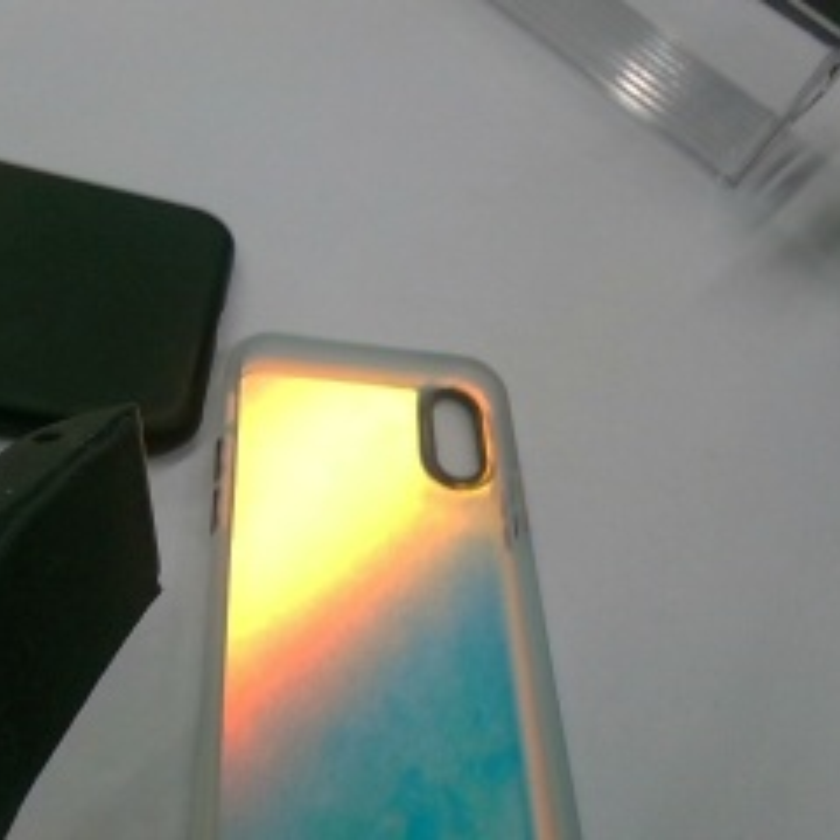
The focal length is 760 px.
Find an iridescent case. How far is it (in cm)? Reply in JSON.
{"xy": [383, 722], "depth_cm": 16.1}
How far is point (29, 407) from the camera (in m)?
0.163
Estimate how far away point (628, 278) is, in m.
0.275
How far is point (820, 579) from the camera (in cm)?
22.7
